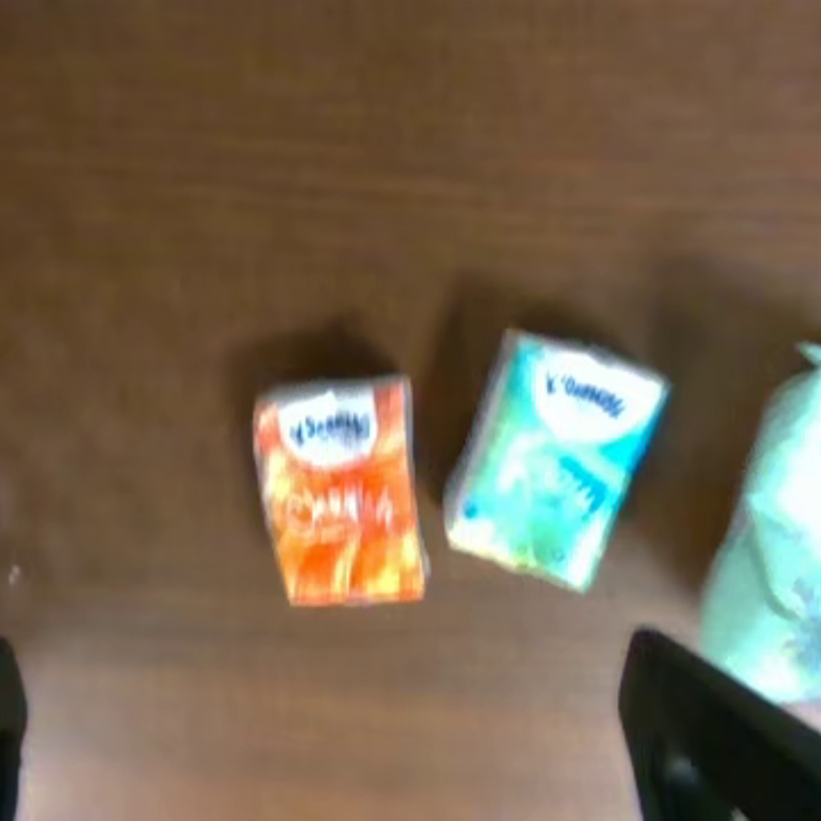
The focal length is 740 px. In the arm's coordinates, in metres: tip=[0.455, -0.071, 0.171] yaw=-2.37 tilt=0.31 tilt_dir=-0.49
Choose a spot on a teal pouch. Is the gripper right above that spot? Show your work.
Teal pouch: at (571, 402)
Where the gripper would land: (372, 439)
Error right in the image ≈ 0.063 m
Error up in the image ≈ 0.014 m
Image right, in the arm's axes = (cos(yaw), sin(yaw)) = (cos(-2.37), sin(-2.37)) = (-0.717, -0.697)
Image up, in the arm's axes = (-sin(yaw), cos(yaw)) = (0.697, -0.717)
Move = error right × image right + error up × image up = 0.063 × (-0.717, -0.697) + 0.014 × (0.697, -0.717) = (-0.035, -0.054) m
Target = tip + move = (0.455, -0.071) + (-0.035, -0.054) = (0.420, -0.125) m
Length of the move = √((-0.035)² + (-0.054)²) = 0.064 m
Lined up (within 0.02 m)? 0.064 ≥ 0.02, so no
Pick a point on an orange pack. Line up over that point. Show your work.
Orange pack: at (334, 425)
Where the gripper would land: (372, 439)
Error right in the image ≈ -0.013 m
Error up in the image ≈ 0.003 m
Image right, in the arm's axes = (cos(yaw), sin(yaw)) = (cos(-2.37), sin(-2.37)) = (-0.717, -0.697)
Image up, in the arm's axes = (-sin(yaw), cos(yaw)) = (0.697, -0.717)
Move = error right × image right + error up × image up = -0.013 × (-0.717, -0.697) + 0.003 × (0.697, -0.717) = (0.011, 0.007) m
Target = tip + move = (0.455, -0.071) + (0.011, 0.007) = (0.466, -0.064) m
Length of the move = √(0.011² + 0.007²) = 0.013 m
Lined up before the move (within 0.02 m)? 0.013 < 0.02, so yes
